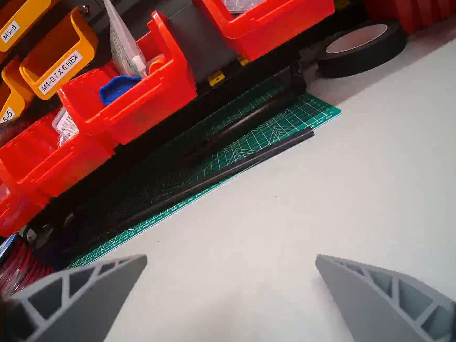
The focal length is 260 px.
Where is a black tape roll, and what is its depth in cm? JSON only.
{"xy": [367, 46], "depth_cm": 25.5}
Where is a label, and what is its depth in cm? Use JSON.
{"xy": [74, 57], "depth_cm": 25.7}
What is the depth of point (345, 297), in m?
0.09
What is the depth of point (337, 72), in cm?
28.7
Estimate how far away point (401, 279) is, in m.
0.07
